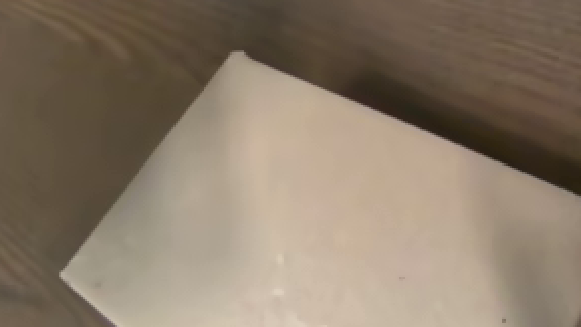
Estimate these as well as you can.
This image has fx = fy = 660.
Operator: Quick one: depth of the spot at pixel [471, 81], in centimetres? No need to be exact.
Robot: 38 centimetres.
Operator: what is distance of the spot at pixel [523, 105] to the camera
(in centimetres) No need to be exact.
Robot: 36 centimetres.
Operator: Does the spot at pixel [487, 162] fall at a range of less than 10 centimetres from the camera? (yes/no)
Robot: No.
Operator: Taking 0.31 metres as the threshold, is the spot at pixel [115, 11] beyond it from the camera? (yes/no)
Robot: Yes.
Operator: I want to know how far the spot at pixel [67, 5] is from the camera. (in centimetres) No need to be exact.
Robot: 57 centimetres.
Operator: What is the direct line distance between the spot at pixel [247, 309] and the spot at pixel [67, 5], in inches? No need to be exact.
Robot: 16 inches.
